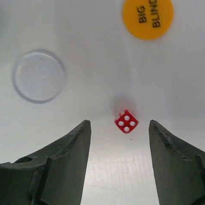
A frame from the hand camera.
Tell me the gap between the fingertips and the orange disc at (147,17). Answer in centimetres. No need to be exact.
10cm

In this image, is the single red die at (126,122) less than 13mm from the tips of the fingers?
no

